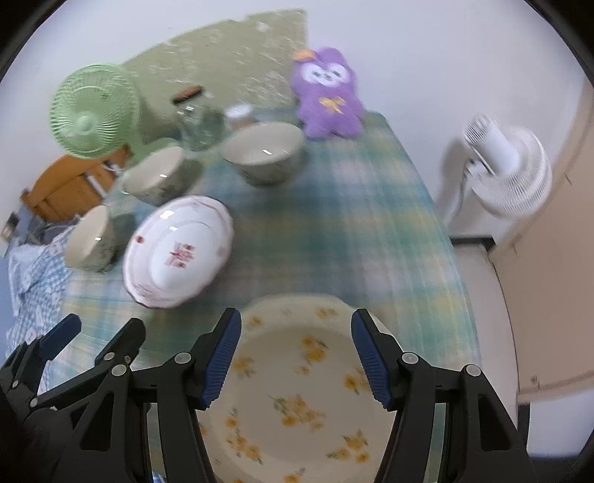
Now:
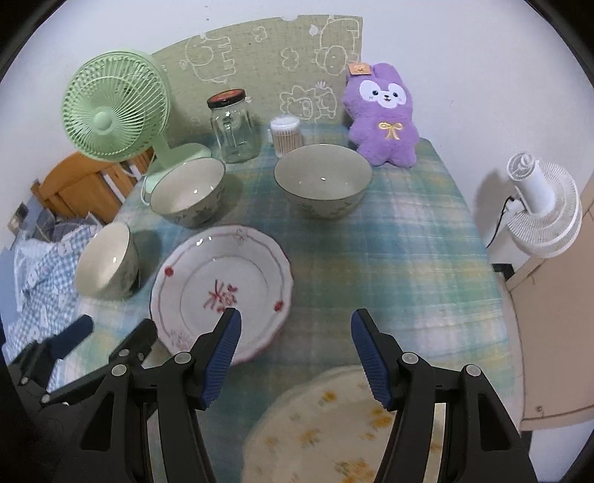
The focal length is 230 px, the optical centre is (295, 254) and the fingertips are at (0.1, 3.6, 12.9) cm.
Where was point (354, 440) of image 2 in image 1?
[290, 375]
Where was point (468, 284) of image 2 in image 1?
[411, 232]
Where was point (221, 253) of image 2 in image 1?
[180, 220]
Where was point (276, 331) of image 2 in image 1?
[217, 271]
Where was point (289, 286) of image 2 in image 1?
[231, 237]
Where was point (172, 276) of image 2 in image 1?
[142, 243]
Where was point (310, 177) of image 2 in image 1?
[253, 150]
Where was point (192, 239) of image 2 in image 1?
[158, 211]
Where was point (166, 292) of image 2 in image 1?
[137, 256]
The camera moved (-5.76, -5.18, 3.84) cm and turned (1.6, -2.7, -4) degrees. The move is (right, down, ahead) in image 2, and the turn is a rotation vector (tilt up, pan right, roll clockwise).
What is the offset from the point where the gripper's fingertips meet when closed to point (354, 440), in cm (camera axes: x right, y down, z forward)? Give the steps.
Match in image 1: (290, 375)
Lens distortion: too large to triangulate
Depth: about 15.1 cm
Right of the camera: about 5.4 cm
Down from the camera: about 16.8 cm
From the fingertips = (right, down, depth) - fingertips = (5.4, 16.8, 15.1) - (0.1, 3.6, 12.9) = (5.3, 13.2, 2.2) cm
Between the fingers? no
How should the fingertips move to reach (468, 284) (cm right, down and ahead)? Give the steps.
Match in image 1: (411, 232)
Lens distortion: too large to triangulate
Depth: about 23.9 cm
Right of the camera: about 23.2 cm
Down from the camera: about 4.1 cm
From the fingertips = (right, down, depth) - fingertips = (23.2, 4.1, 23.9) - (0.1, 3.6, 12.9) = (23.1, 0.5, 11.0) cm
Between the fingers? no
